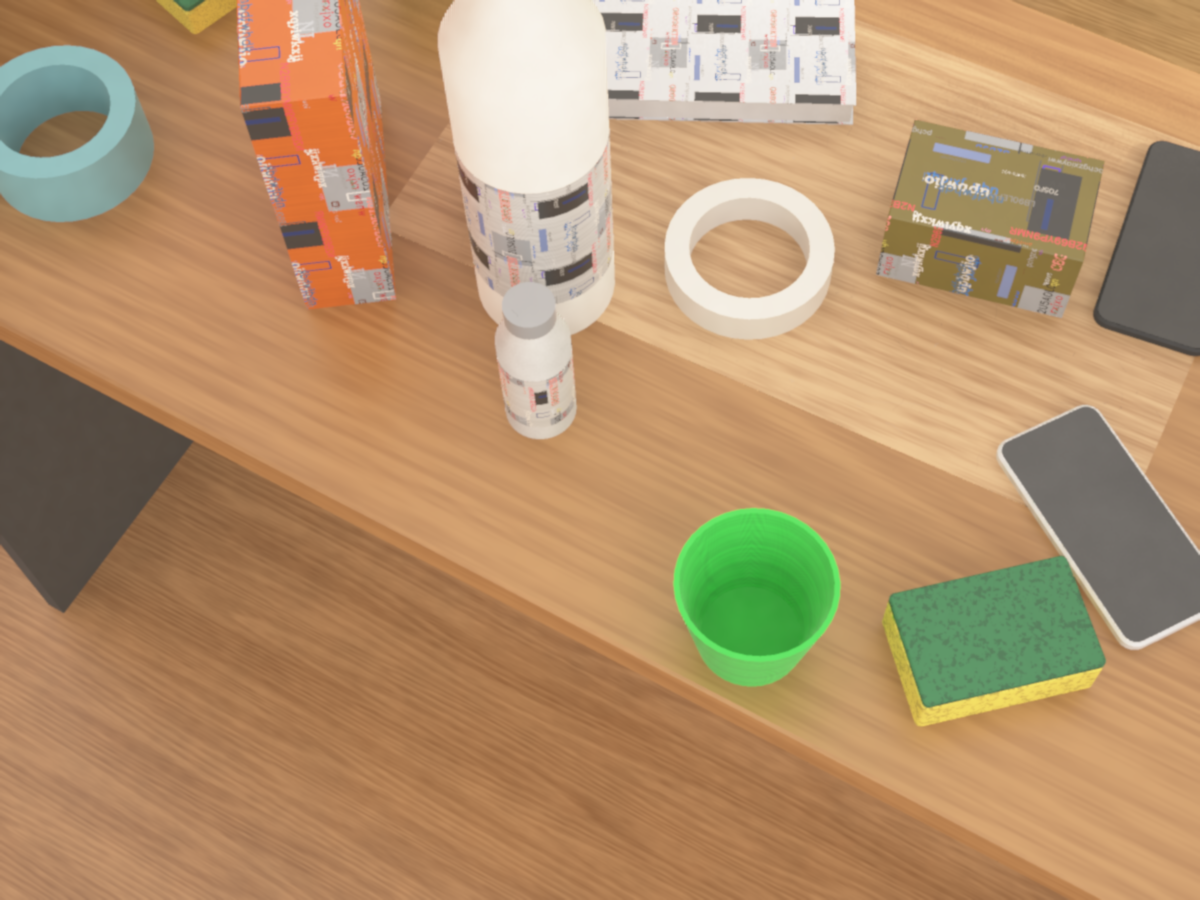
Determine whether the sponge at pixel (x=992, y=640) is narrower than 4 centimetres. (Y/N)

N

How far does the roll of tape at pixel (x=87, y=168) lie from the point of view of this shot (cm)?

111.4

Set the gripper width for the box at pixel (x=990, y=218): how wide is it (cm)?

11.8

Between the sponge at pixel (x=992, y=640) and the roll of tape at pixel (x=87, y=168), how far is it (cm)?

63.2

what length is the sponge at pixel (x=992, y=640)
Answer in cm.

10.9

